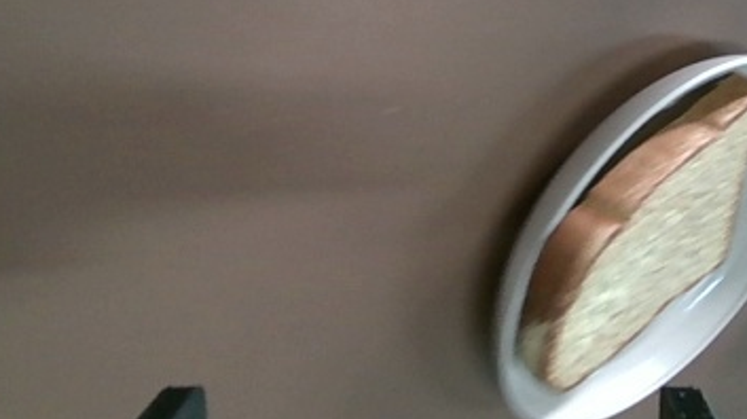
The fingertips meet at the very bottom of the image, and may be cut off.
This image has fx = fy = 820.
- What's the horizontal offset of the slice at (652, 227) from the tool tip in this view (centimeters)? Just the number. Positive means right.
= 7.5
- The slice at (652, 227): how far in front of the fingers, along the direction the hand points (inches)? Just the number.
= 6.3
